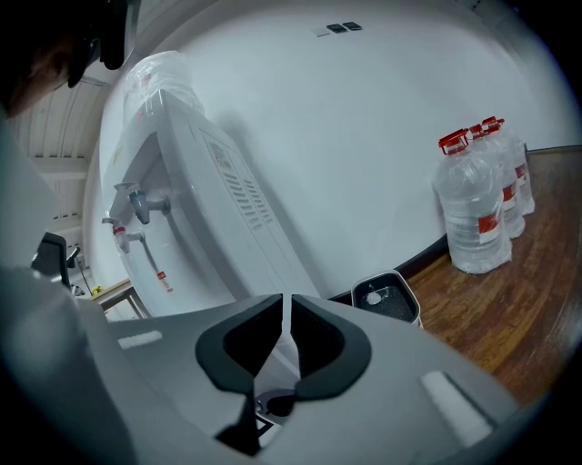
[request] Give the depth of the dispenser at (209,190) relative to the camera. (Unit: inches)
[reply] Approximately 6.0 in.
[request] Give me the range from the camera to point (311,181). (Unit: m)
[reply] Approximately 0.485 m.
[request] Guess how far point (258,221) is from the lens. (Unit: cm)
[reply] Approximately 26.6 cm.
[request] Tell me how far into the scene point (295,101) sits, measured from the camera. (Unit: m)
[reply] Approximately 0.429 m.
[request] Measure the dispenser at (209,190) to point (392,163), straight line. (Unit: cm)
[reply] Approximately 61.5 cm.
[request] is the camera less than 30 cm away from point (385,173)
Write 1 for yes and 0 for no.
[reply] 0
